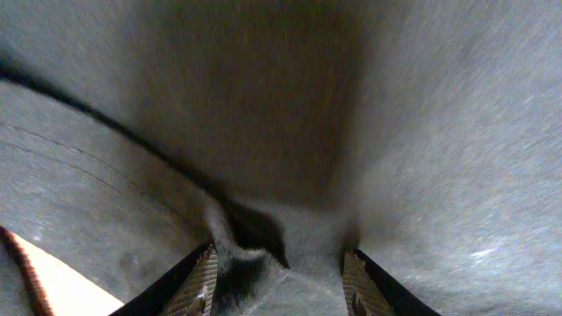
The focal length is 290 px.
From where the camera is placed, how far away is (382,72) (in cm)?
7.1

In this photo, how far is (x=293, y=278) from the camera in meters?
0.106

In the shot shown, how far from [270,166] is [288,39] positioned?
3.6 centimetres

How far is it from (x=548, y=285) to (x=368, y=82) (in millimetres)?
100

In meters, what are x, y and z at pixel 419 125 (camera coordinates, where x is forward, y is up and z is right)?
(0.077, 0.009, 0.037)

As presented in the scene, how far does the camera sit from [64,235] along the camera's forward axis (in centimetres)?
10.2

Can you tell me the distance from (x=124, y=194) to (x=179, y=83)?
0.144ft

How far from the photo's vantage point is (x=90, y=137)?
86 millimetres

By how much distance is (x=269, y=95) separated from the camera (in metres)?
0.076

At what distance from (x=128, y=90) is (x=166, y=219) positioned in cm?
4.3

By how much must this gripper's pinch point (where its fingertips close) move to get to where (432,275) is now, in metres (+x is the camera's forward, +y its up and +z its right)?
(0.008, -0.009, 0.056)

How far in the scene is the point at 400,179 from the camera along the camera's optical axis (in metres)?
0.085

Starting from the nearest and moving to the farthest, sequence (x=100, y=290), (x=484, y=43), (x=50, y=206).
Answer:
(x=484, y=43) < (x=50, y=206) < (x=100, y=290)

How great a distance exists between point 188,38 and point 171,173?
4.1 cm

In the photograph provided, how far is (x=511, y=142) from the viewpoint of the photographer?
0.253 feet

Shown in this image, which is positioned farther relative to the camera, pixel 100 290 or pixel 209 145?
pixel 100 290

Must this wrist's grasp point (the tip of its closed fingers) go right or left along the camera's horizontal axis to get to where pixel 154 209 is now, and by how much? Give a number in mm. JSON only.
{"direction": "left", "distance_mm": 42}

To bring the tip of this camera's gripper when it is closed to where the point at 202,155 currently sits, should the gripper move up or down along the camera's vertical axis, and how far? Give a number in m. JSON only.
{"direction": "up", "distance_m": 0.035}

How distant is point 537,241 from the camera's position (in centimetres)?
9.2

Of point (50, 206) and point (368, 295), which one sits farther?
point (50, 206)

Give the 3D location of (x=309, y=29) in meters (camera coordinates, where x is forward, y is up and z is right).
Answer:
(0.067, 0.031, 0.007)

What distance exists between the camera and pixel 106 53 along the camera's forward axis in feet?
0.244

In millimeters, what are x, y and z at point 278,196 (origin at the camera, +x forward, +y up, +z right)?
(91, -12, -1)

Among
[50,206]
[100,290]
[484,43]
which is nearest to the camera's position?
[484,43]

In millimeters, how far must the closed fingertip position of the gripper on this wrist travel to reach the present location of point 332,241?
19

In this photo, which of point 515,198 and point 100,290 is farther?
point 100,290

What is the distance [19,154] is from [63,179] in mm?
14
